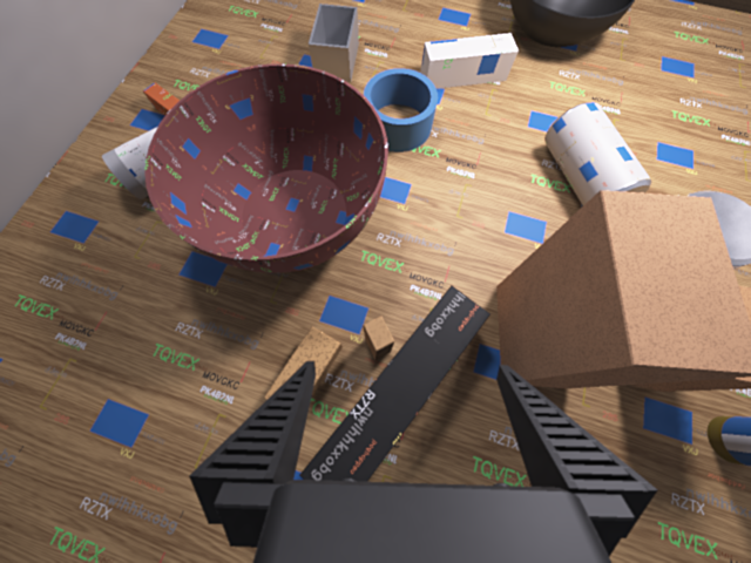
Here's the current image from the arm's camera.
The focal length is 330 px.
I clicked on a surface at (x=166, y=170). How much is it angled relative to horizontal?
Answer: 82 deg
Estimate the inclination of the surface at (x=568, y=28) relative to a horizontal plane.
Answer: 78 deg
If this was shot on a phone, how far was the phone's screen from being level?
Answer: 20 deg
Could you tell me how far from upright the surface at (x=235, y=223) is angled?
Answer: 39 deg
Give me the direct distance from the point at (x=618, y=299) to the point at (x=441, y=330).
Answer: 15 cm
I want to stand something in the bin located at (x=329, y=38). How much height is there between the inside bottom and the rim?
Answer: 5 cm
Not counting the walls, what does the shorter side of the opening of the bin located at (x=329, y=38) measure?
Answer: 5 cm
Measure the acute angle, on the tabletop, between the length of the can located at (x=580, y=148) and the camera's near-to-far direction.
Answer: 19 deg
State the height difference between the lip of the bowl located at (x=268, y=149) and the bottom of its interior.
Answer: 11 cm
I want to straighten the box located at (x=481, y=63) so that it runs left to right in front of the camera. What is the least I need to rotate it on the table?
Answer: 9 deg
